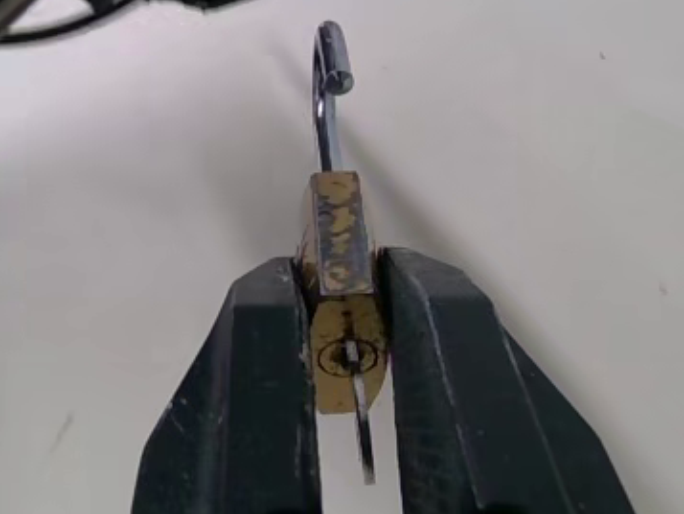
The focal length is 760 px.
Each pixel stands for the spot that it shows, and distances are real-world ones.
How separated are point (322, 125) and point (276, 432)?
61 millimetres

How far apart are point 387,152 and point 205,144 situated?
0.082 meters

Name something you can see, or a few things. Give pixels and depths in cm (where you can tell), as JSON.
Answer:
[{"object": "brass padlock", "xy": [334, 252], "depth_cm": 9.7}, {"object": "key", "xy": [366, 445]}, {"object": "silver shackle", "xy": [328, 66]}]

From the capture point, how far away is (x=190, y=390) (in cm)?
7.1

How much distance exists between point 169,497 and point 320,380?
3.7 cm

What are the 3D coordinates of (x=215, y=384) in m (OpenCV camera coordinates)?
(-0.012, 0.012, 0.070)

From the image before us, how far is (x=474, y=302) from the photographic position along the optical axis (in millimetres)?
82

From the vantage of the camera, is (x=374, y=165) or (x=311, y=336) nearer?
(x=311, y=336)

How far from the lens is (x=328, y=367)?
0.096 meters

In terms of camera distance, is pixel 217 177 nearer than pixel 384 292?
No

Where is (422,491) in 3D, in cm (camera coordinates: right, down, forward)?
(0.7, 2.2, 7.3)

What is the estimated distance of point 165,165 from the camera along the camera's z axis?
1.015ft

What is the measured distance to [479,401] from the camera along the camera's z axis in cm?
6.9

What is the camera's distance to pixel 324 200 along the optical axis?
0.103 meters

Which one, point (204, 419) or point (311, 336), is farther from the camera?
point (311, 336)

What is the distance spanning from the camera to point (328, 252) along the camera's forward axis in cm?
9.7

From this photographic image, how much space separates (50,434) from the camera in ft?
0.775

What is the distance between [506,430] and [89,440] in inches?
7.60
